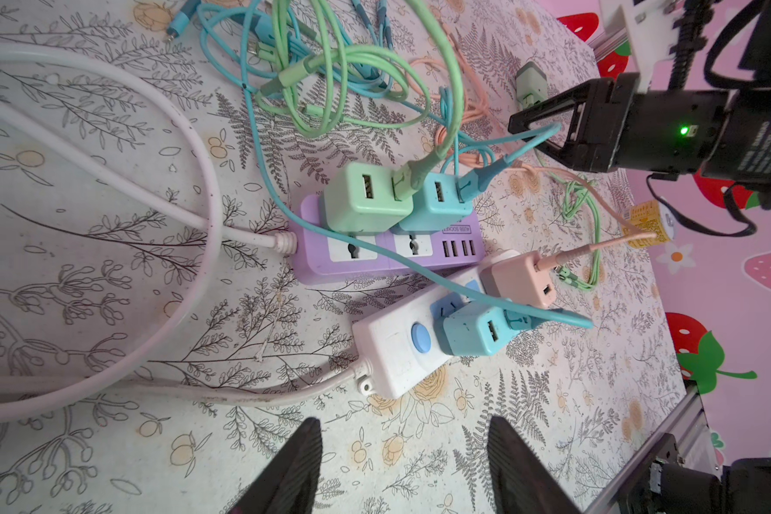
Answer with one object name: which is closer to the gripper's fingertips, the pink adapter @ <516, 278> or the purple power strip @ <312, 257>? the purple power strip
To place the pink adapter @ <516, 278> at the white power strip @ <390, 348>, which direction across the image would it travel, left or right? left
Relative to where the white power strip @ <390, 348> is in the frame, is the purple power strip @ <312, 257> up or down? up
